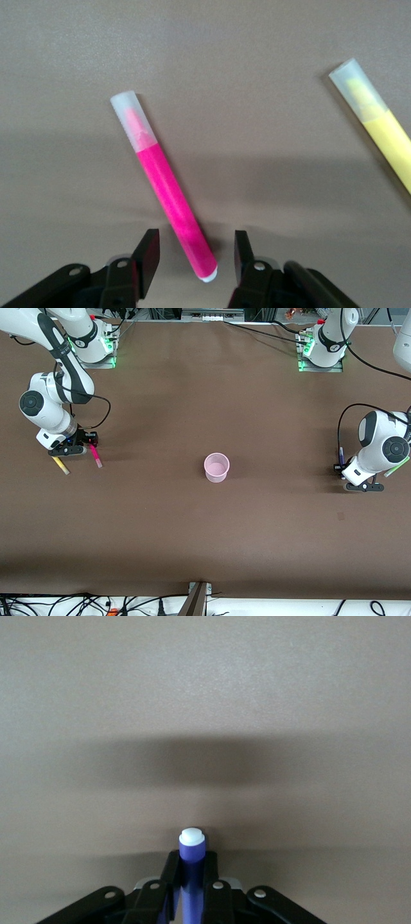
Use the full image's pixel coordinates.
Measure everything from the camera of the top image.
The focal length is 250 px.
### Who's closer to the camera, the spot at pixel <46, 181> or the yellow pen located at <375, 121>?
yellow pen located at <375, 121>

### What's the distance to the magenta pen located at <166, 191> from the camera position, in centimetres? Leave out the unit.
15

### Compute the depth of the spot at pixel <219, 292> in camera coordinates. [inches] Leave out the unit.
7

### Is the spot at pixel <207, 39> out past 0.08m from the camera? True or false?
true

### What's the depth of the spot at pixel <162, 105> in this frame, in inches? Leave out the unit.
6

